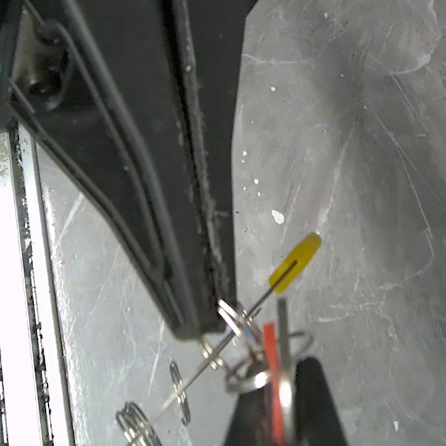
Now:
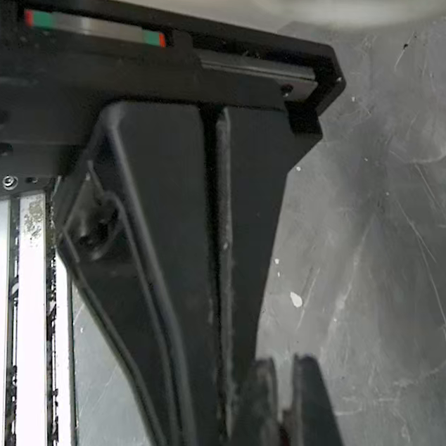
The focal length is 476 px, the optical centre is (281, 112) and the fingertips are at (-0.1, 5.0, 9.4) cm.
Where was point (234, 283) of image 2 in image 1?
[202, 105]
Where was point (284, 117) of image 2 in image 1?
out of view
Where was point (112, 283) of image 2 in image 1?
[75, 131]
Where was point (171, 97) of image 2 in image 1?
out of view
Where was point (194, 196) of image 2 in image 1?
[147, 16]
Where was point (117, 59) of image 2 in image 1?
out of view
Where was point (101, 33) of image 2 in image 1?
out of view
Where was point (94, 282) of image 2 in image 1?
[54, 131]
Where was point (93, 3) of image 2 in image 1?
out of view
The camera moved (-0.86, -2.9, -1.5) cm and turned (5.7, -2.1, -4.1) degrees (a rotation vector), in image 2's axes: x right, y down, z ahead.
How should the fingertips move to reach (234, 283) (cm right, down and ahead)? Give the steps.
Match in image 1: (202, 105)
Lens distortion: small
Corrected for the turn = (202, 105) rotated by (-5.7, 2.1, 4.1) degrees = (219, 147)
Disparity in y = 147 - 283 = -136 px
Pixels from centre = 147 - 112 = 35 px
Depth = (focal length * move down - pixels from centre * move ahead) / disparity = (476 * (-2.9) - 35 * (-1.5)) / (-136) = (-1380.4 - (-52.5)) / (-136) = -1327.9 / (-136) = 9.8 cm
Right of the camera ≈ -1.0 cm
Down from the camera ≈ 3.3 cm
Offset = (right, down, depth) - fingertips = (-1.0, 3.3, 9.8) - (-0.1, 5.0, 9.4) = (-0.9, -1.7, 0.4) cm
Between the fingers? maybe
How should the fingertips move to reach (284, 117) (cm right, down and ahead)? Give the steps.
Match in image 1: out of view, so can't triangulate
Depth by eye ≈ 12.0 cm
Right of the camera = (x - centre x) * depth / focal length = (284 - 281) * 12.0 / 476 = 0.1 cm
Down from the camera = (y - centre y) * depth / focal length = (117 - 112) * 12.0 / 476 = 0.1 cm
Offset = (right, down, depth) - fingertips = (0.1, 0.1, 12.0) - (-0.1, 5.0, 9.4) = (0.2, -4.9, 2.6) cm
Between the fingers? no
